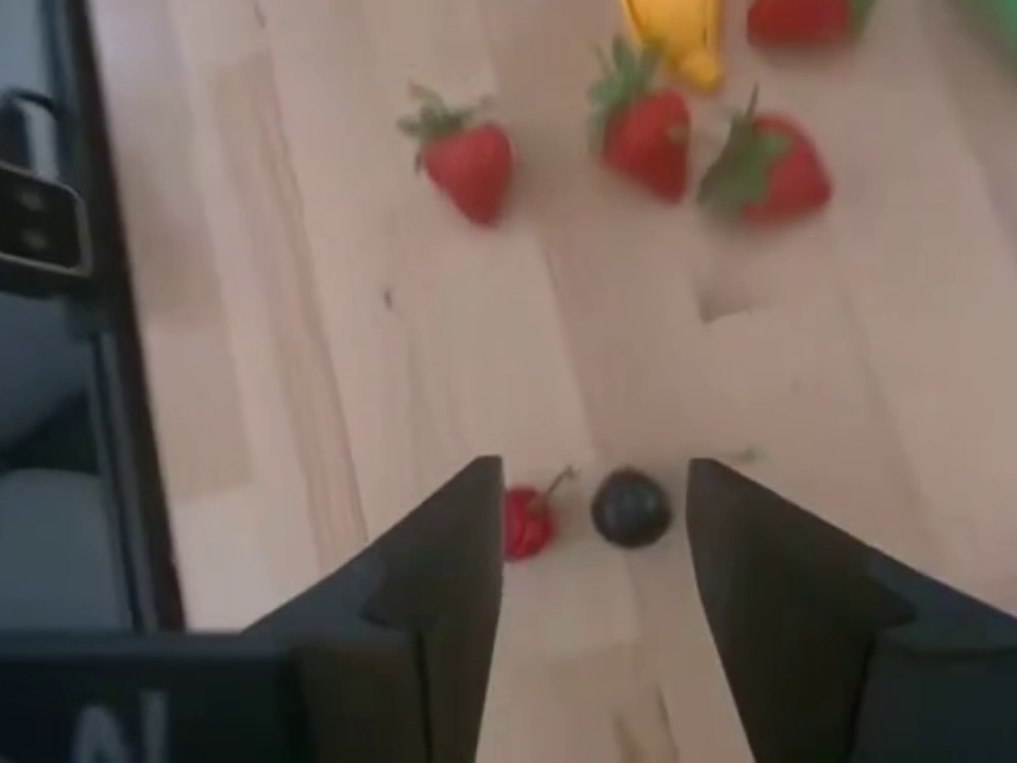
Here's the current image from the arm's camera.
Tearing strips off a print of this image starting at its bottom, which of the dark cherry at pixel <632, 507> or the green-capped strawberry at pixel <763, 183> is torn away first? The dark cherry
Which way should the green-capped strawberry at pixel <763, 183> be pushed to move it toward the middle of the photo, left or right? Left
